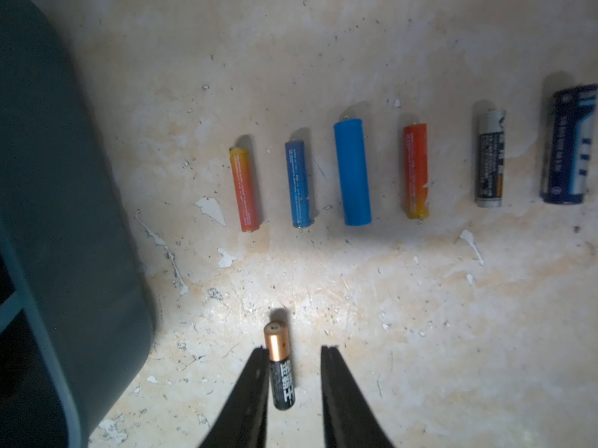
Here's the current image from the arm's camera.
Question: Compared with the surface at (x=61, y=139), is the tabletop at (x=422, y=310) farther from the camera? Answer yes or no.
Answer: yes

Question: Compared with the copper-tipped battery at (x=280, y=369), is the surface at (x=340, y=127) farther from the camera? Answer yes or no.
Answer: no

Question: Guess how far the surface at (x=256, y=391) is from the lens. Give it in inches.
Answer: 2.8 in

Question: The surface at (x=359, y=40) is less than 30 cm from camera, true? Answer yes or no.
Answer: yes

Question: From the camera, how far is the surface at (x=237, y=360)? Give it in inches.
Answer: 6.4 in

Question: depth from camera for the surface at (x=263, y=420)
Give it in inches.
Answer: 3.3 in

